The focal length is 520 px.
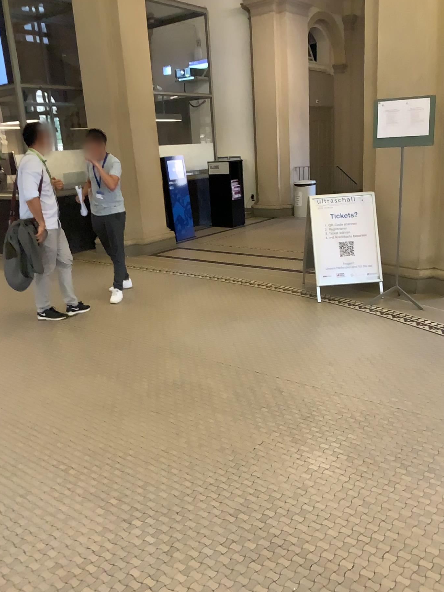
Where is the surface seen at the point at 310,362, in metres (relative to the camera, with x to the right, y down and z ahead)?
(0.63, 0.47, 3.73)

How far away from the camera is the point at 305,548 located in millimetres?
2012

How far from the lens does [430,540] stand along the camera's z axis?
2009 millimetres

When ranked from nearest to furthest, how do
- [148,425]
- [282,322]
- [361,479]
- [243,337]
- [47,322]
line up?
[361,479]
[148,425]
[243,337]
[282,322]
[47,322]

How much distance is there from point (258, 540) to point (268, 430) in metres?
0.84

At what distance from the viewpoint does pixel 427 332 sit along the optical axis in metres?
4.12

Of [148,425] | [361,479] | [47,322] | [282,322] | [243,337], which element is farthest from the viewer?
[47,322]

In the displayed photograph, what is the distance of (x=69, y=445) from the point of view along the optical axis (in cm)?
284

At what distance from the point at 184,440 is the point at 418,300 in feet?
9.74

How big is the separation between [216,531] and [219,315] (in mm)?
2805

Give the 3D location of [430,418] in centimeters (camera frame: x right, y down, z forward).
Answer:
(115, 68, 287)

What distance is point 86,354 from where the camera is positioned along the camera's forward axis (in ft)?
13.4

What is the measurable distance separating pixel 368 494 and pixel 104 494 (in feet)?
3.93

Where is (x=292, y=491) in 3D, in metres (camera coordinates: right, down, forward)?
(0.32, 0.88, 2.35)

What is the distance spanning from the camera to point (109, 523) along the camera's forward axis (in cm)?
222

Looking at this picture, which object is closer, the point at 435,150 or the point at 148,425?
the point at 148,425

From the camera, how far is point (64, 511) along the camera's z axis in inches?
91.2

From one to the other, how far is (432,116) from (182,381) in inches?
121

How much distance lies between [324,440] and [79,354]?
2.16 m

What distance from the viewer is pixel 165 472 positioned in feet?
8.37

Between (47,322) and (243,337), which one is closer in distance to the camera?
(243,337)

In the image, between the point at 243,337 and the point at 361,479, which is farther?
the point at 243,337

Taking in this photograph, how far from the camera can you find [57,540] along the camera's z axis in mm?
2147
